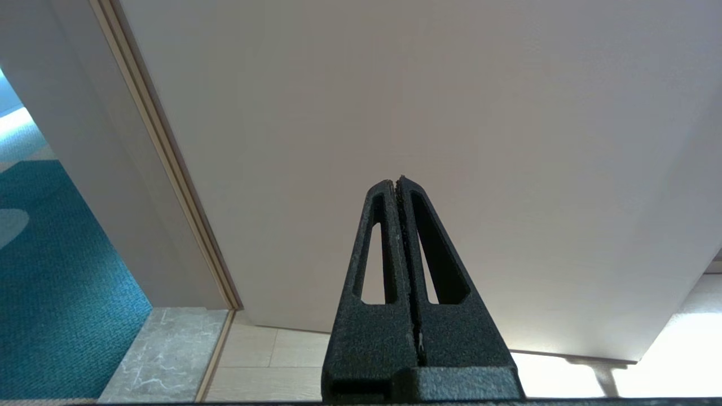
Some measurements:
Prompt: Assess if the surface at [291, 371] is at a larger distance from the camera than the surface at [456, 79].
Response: yes

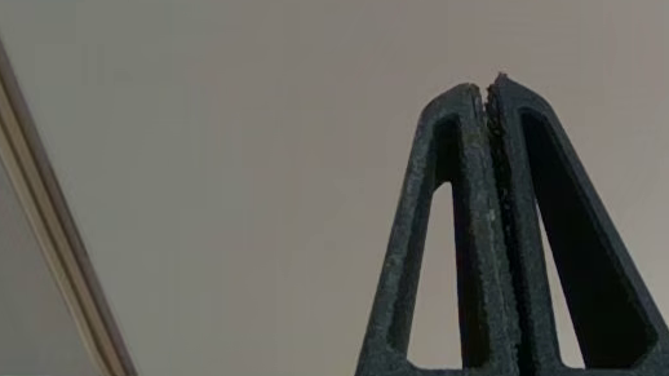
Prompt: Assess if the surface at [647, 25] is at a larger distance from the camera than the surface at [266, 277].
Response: no

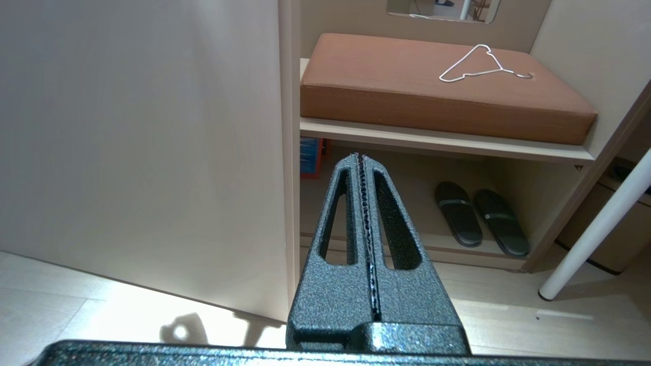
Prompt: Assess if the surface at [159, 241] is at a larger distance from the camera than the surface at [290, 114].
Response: yes

